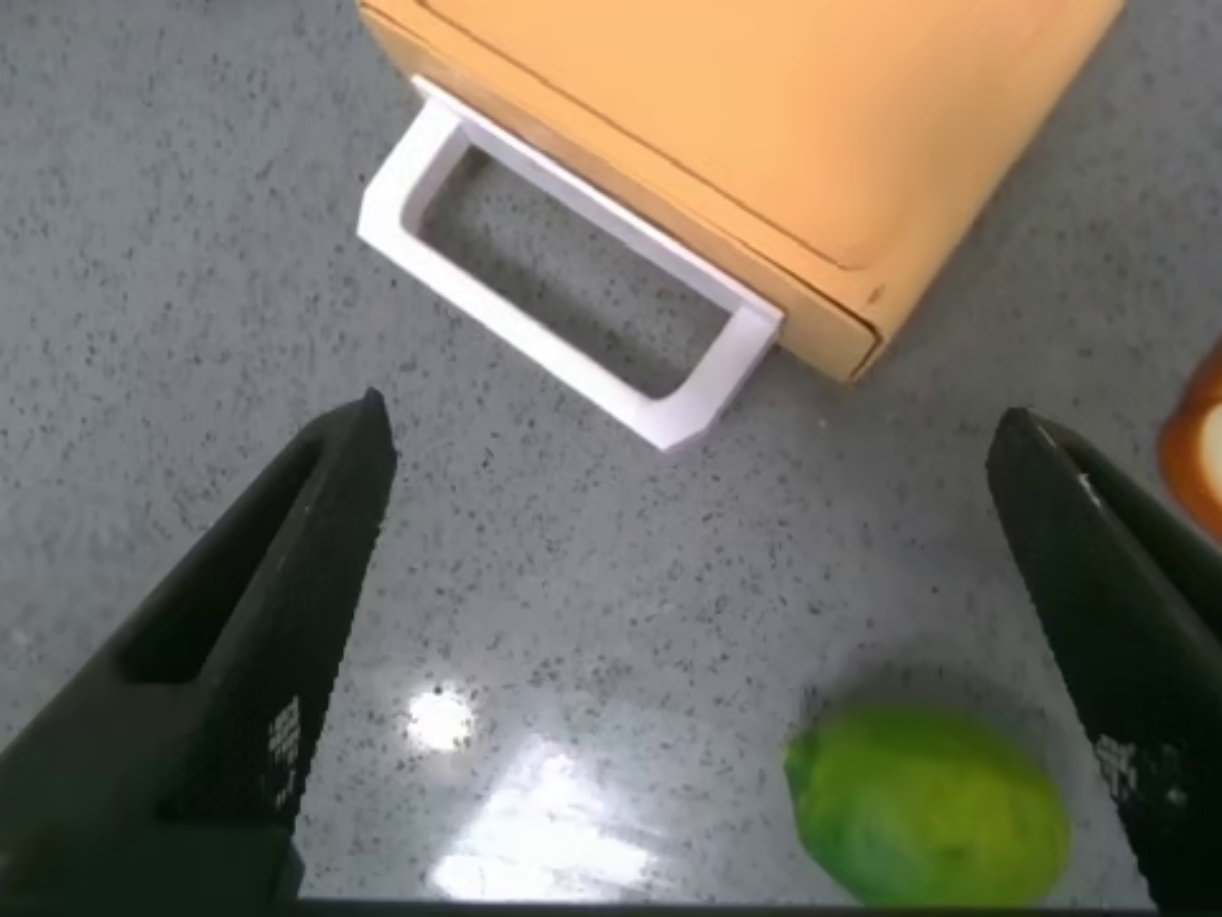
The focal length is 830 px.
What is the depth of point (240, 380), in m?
0.331
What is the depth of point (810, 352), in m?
0.286
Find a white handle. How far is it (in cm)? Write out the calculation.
Location: (670, 419)
Edges: (390, 156), (736, 390)
Span in pixels = √((736 - 390)² + (390 - 156)²) = 418 px
True span ≈ 14.5 cm
Depth = focal length · true span / span in pixels = 830 · 14.5 / 418 = 28.8 cm
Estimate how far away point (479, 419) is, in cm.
31.9
